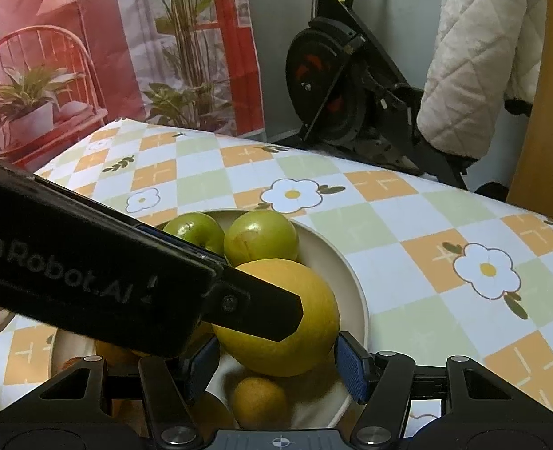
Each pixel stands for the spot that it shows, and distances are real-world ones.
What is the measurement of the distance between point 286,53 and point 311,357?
1.45m

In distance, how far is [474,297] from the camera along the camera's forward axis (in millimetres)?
193

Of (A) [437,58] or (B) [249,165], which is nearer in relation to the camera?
(B) [249,165]

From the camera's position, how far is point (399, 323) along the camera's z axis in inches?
7.39

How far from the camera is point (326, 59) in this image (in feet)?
3.45

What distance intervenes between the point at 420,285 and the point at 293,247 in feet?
0.30

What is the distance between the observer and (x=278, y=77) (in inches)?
53.98

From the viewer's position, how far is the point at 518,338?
16.2 centimetres

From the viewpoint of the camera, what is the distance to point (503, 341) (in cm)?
16.3

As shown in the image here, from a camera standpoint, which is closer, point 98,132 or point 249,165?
point 249,165

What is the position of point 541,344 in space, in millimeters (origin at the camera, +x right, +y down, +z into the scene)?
(174, 72, 154)

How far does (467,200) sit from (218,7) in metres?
0.92

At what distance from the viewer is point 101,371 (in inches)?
2.89

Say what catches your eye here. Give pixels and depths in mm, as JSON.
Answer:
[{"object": "exercise bike", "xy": [336, 83], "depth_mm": 1061}, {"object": "small yellow fruit", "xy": [259, 401], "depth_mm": 134}, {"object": "plate", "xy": [353, 287], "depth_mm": 180}]

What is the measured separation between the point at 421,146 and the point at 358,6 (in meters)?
0.72

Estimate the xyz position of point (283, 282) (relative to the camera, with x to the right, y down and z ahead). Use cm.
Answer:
(0.3, 2.4, 13.8)

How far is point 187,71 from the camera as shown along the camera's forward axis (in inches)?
36.13
